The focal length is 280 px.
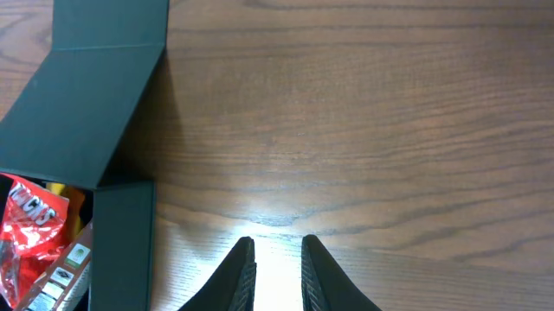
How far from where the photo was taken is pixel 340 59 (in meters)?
0.271

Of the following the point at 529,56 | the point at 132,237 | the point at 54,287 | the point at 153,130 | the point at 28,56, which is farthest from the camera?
the point at 28,56

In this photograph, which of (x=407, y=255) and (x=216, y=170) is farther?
(x=216, y=170)

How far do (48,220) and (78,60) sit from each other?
20.6cm

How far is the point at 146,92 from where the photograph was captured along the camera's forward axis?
347 millimetres

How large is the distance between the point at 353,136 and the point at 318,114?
4.1 cm

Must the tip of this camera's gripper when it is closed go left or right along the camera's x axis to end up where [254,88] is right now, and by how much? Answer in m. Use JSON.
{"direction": "left", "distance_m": 0.021}

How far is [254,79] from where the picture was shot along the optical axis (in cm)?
30.0

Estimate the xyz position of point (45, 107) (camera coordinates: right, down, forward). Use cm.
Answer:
(-28.0, -5.7, 34.0)

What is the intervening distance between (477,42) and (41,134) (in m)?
0.453

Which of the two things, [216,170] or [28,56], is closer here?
[216,170]

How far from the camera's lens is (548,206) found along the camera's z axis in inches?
8.63

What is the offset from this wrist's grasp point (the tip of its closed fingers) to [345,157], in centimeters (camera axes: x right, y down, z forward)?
(6.9, -3.1, 17.5)

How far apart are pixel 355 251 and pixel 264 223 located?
9.5cm

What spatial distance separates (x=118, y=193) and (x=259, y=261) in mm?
164

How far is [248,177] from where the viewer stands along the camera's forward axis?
11.95 inches

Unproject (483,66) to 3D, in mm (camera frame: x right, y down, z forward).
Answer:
(175, -73, 232)

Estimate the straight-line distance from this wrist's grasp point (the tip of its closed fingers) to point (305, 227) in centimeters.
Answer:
19.5

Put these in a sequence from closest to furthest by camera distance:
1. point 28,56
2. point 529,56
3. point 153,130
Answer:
1. point 529,56
2. point 153,130
3. point 28,56

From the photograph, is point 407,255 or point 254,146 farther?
point 254,146

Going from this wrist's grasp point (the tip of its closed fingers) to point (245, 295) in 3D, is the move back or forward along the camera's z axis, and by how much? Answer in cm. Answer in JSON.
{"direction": "back", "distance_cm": 2.0}

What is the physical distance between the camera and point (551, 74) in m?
0.218

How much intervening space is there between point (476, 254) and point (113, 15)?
0.482 meters

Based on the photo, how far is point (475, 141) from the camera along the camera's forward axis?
0.770 feet

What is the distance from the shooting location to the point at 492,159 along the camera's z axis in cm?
23.1

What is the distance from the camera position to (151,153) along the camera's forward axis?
34.6 cm

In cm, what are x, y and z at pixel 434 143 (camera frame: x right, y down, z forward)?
(14.0, -0.9, 24.5)
